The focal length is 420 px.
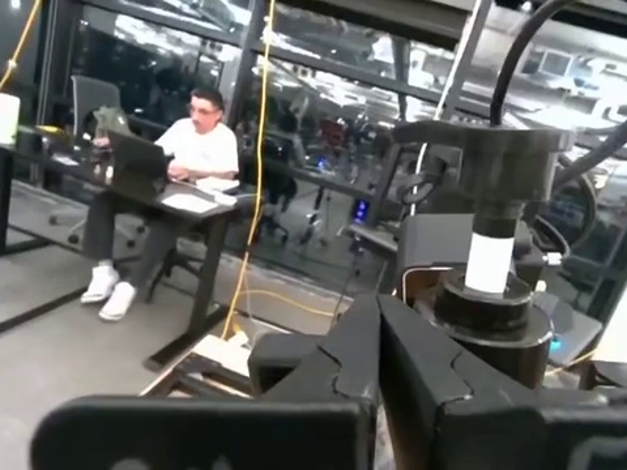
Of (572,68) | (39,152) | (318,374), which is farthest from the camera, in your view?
(572,68)

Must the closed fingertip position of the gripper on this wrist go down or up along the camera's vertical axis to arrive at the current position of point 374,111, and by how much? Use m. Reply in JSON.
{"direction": "up", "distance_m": 0.990}

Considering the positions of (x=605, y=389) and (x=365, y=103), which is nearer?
(x=605, y=389)

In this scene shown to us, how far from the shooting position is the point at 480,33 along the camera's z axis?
2.862 meters

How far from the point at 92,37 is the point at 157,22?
59.9 cm

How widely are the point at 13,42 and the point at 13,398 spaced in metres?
3.235

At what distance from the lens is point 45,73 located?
3.560m

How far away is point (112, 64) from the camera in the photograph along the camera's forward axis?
3593 mm

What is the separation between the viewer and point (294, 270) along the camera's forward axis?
361.3 centimetres

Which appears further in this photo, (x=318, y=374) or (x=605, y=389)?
(x=605, y=389)

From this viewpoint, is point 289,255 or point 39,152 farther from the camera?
point 289,255

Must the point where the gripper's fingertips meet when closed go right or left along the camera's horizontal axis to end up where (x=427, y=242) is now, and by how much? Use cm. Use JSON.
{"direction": "right", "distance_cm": 4.0}

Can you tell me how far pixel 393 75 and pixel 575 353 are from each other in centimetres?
261.3

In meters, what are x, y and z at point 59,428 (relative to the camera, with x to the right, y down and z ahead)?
(-0.022, 0.017, 0.037)

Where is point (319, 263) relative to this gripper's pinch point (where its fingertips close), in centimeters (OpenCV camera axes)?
(3.9, 21.9, 348.6)

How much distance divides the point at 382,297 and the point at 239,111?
3.520 m

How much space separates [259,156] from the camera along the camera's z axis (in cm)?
326.9

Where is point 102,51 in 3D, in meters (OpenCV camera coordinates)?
(-1.768, -1.539, 3.590)

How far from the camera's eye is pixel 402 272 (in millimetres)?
190

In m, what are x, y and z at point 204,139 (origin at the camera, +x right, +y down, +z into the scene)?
(-0.633, -0.558, 2.484)

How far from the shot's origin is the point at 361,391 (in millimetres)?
60

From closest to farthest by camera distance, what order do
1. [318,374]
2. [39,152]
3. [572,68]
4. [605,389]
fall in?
[318,374] < [605,389] < [39,152] < [572,68]

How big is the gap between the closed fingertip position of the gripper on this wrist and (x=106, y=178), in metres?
2.183

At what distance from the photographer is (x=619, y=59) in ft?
9.515

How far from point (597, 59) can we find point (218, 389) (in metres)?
3.476

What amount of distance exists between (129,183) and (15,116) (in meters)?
0.731

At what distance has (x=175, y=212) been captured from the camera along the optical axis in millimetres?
1841
